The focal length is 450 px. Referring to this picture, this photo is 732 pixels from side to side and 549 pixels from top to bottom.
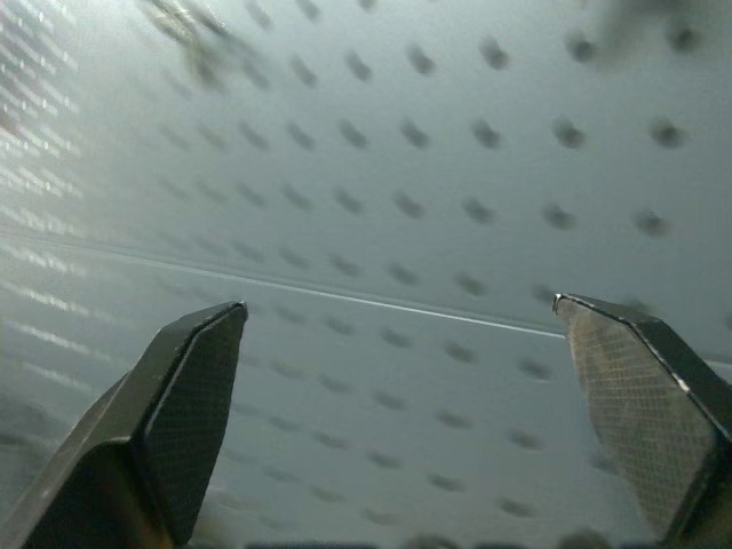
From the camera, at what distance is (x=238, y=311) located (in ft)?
0.329

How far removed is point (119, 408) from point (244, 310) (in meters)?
0.043

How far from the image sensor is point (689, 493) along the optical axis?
63 millimetres

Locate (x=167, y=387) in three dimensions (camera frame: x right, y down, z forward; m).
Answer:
(-0.029, 0.017, 0.067)

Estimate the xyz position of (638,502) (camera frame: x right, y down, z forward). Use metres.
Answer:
(0.046, 0.038, 0.074)

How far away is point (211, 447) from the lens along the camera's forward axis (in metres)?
0.080

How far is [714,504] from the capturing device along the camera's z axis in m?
0.062

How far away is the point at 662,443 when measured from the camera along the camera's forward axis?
6.9 cm

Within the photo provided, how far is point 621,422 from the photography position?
0.261 ft

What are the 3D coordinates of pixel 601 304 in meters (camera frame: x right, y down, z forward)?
(0.049, 0.006, 0.091)

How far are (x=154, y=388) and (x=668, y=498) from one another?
0.260ft

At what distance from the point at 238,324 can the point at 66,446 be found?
0.146 feet

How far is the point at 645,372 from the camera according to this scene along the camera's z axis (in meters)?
0.073

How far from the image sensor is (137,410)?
2.45 inches

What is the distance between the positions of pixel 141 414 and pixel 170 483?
0.012 meters

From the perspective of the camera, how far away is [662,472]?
69mm
